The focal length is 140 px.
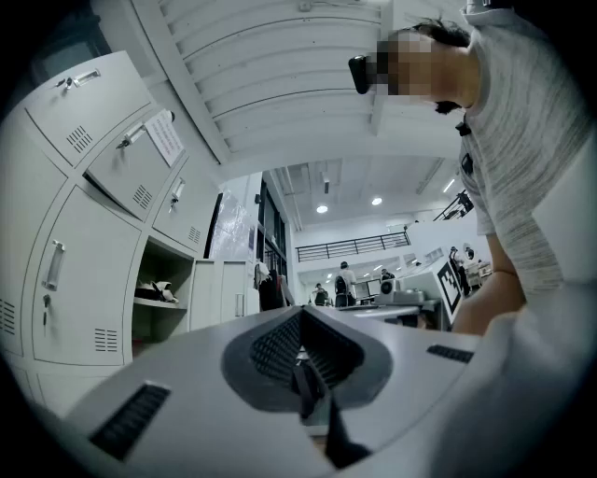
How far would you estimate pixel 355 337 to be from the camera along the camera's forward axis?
0.198ft

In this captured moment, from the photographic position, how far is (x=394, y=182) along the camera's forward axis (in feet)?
13.63

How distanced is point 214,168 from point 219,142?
0.30 meters

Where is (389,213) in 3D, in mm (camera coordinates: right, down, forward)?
(3937, -1135, 5477)

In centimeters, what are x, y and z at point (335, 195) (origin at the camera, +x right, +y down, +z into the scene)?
(127.4, -154.0, 474.4)

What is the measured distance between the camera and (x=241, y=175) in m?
1.50

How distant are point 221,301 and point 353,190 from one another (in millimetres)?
5028

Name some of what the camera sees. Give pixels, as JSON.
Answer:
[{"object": "belongings", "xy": [154, 290]}]

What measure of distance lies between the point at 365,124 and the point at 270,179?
111.39 inches

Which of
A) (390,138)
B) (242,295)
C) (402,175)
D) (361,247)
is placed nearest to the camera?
(242,295)

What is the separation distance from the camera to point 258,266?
7.427 feet

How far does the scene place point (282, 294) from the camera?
2066mm

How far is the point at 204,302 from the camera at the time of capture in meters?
0.49

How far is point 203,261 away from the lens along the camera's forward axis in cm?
55.6

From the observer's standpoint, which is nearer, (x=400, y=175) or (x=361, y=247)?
(x=400, y=175)

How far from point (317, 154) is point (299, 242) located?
4.38 m

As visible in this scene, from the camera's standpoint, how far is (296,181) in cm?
420.1

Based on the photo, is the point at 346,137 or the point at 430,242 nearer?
the point at 346,137
